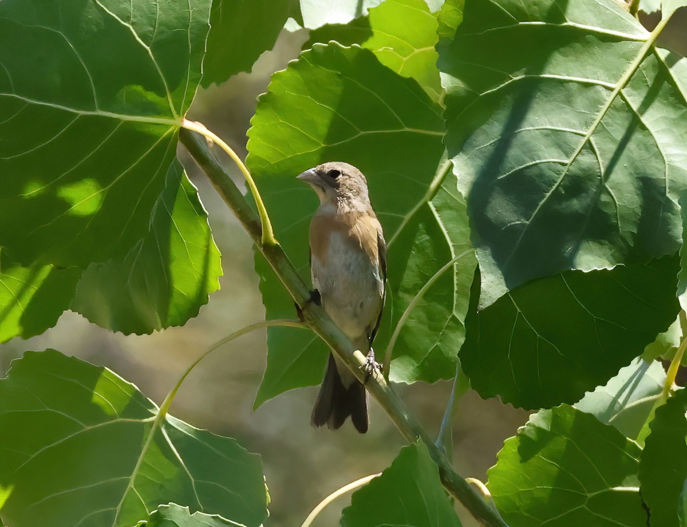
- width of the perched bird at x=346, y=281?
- 3.4 centimetres
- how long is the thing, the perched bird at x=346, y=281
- 12.7 centimetres
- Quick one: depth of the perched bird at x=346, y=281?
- 56.5 centimetres
